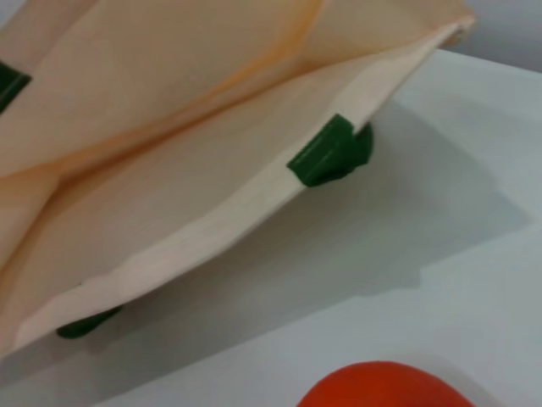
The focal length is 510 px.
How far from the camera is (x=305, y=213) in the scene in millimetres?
346

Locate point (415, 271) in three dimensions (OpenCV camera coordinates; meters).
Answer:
(0.080, 0.039, 0.296)

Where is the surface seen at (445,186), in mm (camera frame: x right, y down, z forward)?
(107, -11, 326)

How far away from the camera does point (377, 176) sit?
34.7 centimetres

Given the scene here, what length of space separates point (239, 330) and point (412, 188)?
0.466 ft

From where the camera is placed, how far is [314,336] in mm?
289

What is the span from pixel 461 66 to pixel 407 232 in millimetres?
155

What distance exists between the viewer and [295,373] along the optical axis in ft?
0.916

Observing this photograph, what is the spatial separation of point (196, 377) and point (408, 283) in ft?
0.435

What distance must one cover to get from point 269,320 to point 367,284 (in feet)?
0.203

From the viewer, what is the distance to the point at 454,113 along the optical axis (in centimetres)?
36.3

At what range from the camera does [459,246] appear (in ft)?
0.979

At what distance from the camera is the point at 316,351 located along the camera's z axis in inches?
11.16

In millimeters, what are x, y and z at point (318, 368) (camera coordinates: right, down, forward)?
(23, 88, 277)

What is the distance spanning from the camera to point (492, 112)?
0.353 metres

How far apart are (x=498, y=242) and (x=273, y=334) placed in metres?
0.139

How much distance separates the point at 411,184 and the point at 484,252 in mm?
66

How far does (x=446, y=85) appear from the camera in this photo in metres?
0.382
